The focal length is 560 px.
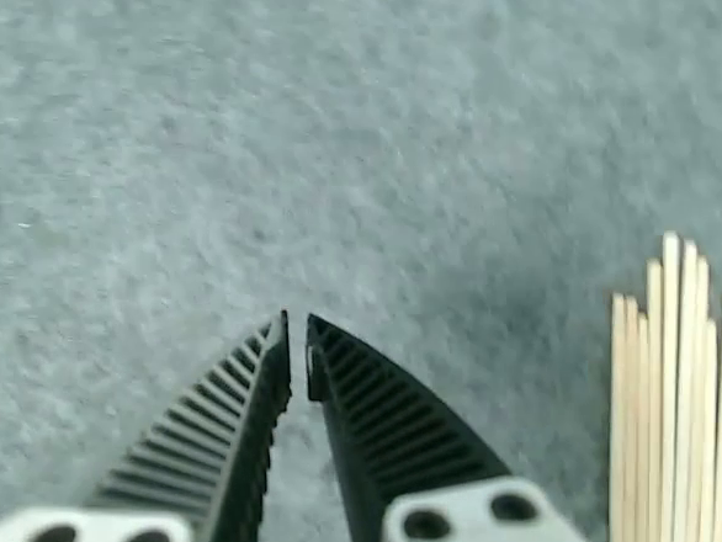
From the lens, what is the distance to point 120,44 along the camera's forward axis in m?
0.226

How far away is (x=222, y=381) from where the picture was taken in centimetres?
10.4

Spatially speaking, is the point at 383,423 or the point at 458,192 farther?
the point at 458,192

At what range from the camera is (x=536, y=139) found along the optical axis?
0.244 metres

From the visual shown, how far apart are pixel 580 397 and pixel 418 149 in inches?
5.19

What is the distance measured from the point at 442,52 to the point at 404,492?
0.195 metres

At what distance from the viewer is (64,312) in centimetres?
23.8

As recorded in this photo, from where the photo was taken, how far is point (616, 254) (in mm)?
255

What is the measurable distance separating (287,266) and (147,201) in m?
0.065

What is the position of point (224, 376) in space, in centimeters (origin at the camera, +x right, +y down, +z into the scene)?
(-2.6, 2.0, 10.5)

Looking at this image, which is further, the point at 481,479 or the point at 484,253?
the point at 484,253

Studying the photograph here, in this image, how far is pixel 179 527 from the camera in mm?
71

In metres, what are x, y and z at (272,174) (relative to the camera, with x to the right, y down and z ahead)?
(-0.036, -0.039, 0.227)

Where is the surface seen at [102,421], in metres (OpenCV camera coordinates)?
(-0.112, 0.065, 0.240)

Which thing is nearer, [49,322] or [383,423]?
[383,423]

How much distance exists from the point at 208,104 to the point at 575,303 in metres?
0.180

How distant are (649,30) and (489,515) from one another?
23.9 centimetres

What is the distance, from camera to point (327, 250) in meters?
0.230

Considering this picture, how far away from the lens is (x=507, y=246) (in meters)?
0.245

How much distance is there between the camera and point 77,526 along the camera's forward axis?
70 millimetres

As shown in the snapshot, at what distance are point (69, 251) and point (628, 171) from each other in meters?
0.246
